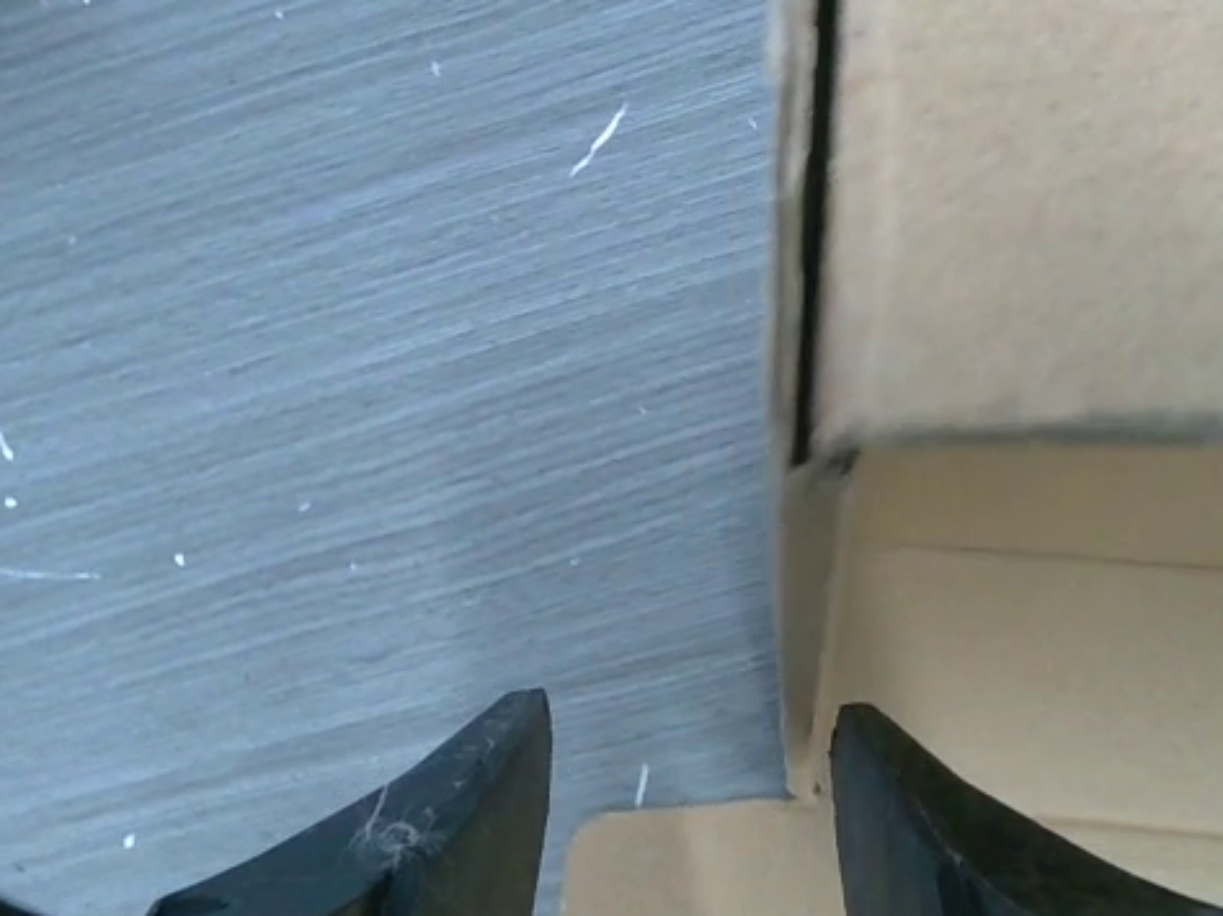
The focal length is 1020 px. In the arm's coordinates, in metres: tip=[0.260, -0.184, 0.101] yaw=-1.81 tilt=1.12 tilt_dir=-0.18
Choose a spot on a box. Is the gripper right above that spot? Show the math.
Box: pixel (1144, 396)
Spot straight below the gripper: (728, 754)
Gap right in the picture ≈ 0.037 m
Gap up in the picture ≈ 0.005 m
Picture right, in the arm's axes = (cos(yaw), sin(yaw)) = (cos(-1.81), sin(-1.81)) = (-0.237, -0.972)
Picture up, in the arm's axes = (-sin(yaw), cos(yaw)) = (0.972, -0.237)
Move = gap right · picture right + gap up · picture up = 0.037 · (-0.237, -0.972) + 0.005 · (0.972, -0.237) = (-0.004, -0.037) m
New position = tip + move = (0.260, -0.184) + (-0.004, -0.037) = (0.256, -0.221) m
Distance to move = √((-0.004)² + (-0.037)²) = 0.037 m
Lined up (within 0.02 m)? 0.037 ≥ 0.02, so no
